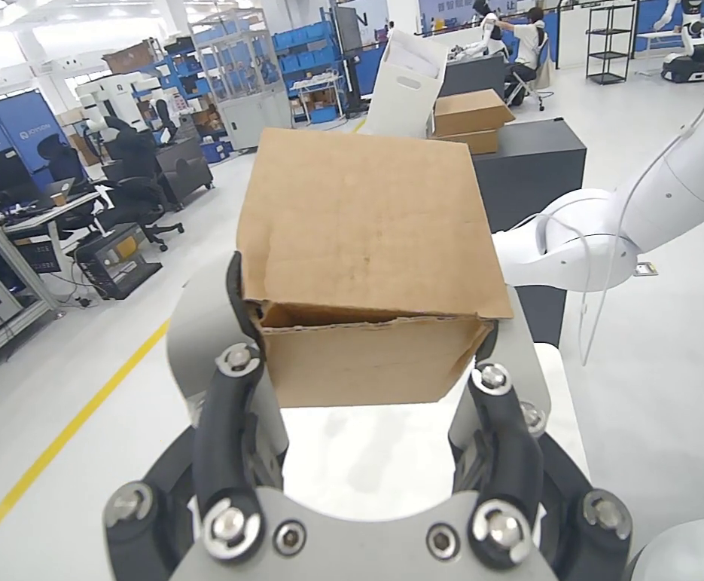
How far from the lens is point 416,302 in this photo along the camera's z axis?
10.1 cm

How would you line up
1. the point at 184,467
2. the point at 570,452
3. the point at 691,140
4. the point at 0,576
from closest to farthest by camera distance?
1. the point at 184,467
2. the point at 691,140
3. the point at 570,452
4. the point at 0,576

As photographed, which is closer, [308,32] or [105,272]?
[105,272]

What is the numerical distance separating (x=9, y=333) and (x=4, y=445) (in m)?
1.049

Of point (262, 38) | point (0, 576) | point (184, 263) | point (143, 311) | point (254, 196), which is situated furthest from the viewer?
point (262, 38)

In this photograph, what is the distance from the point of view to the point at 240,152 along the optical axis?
21.340 feet

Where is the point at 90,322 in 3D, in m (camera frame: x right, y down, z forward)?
(-1.921, 0.232, 2.645)

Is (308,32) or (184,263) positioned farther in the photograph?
(308,32)

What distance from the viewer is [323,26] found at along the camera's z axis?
6.605 m

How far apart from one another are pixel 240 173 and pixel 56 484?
14.789 feet

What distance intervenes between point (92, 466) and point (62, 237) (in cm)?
238.0

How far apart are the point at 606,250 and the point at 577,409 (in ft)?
3.874

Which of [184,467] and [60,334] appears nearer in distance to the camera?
[184,467]

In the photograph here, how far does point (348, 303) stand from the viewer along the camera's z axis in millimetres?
101

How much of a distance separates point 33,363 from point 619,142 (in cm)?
518.3

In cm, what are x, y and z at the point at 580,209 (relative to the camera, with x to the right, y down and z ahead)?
(28.8, -10.2, 43.6)

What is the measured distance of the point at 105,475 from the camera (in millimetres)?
1528

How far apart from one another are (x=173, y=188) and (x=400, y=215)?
4629 mm

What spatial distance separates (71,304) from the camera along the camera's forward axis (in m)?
2.923

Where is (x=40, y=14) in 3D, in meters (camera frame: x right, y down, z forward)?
(-5.293, -4.657, 5.697)

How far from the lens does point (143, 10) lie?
6465mm

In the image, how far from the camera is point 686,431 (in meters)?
1.142

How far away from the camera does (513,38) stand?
4713mm
